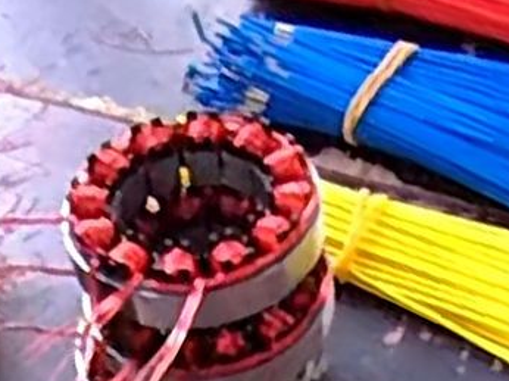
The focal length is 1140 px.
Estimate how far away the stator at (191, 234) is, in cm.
40.4
